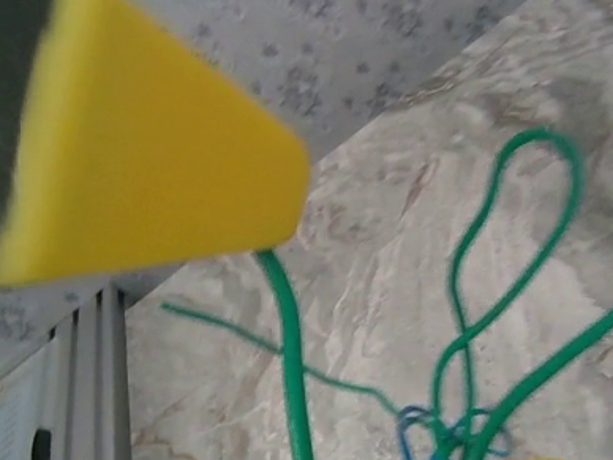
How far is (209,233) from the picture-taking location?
0.260 ft

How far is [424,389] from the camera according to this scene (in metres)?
0.31

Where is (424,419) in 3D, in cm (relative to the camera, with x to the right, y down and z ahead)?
(5.7, 9.2, 29.2)

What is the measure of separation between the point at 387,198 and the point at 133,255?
1.205ft

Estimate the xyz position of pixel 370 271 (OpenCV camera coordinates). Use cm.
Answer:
(4.1, 2.6, 39.2)

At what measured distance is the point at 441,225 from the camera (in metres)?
0.38

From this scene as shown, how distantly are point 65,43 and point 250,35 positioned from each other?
18.98 inches

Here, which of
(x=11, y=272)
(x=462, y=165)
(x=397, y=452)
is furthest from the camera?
(x=462, y=165)

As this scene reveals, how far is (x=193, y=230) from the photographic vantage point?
0.08 m

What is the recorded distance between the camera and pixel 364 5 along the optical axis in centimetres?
53.6

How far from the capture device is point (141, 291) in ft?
1.99

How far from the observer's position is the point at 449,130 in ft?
1.45

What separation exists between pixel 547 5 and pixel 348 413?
0.35 metres

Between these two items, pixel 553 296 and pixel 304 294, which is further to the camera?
pixel 304 294

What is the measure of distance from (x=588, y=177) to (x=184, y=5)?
13.27 inches

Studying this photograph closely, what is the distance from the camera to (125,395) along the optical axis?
48.1 centimetres

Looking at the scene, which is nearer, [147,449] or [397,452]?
[397,452]

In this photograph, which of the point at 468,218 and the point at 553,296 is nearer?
the point at 553,296

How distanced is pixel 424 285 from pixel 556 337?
0.09 metres

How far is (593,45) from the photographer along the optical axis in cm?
40.9

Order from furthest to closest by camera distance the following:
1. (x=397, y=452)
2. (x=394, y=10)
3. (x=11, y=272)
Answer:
(x=394, y=10) > (x=397, y=452) > (x=11, y=272)

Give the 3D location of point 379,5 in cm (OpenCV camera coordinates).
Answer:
(6.5, -19.4, 53.9)

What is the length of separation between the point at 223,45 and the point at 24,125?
48.2 centimetres
